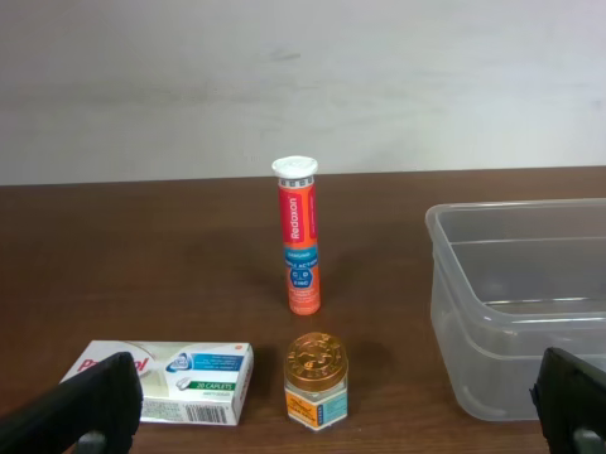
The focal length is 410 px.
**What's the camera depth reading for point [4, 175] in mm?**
about 647 millimetres

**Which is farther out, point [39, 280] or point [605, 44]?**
point [605, 44]

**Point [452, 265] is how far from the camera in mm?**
about 247 millimetres

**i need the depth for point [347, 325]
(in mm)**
about 342 millimetres

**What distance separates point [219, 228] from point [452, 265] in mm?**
about 318 millimetres

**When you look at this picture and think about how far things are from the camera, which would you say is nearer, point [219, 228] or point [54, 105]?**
point [219, 228]

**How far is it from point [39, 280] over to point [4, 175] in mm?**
about 310 millimetres

